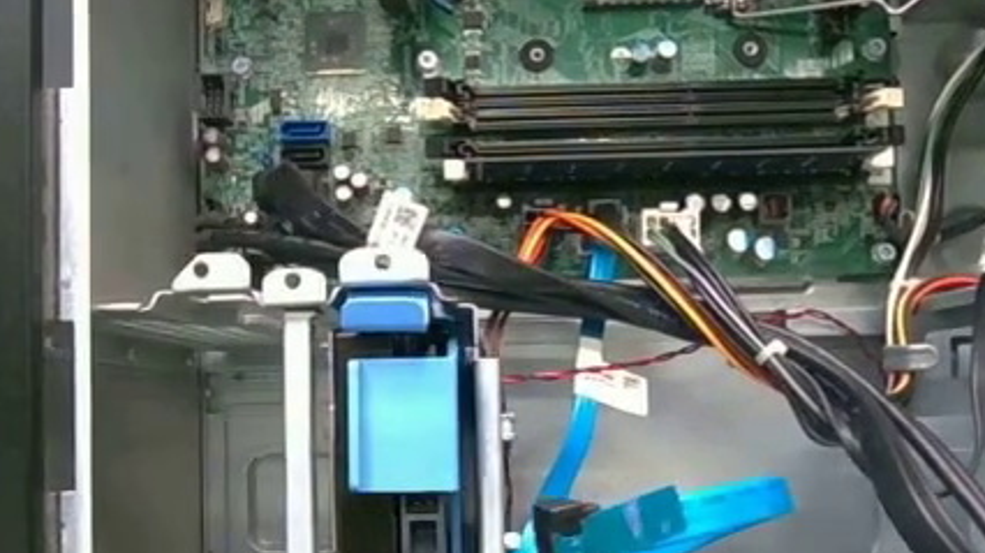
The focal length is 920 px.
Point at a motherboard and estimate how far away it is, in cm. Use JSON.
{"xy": [468, 10], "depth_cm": 32.4}
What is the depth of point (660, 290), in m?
0.268
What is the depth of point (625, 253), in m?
0.273
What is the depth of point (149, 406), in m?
0.278
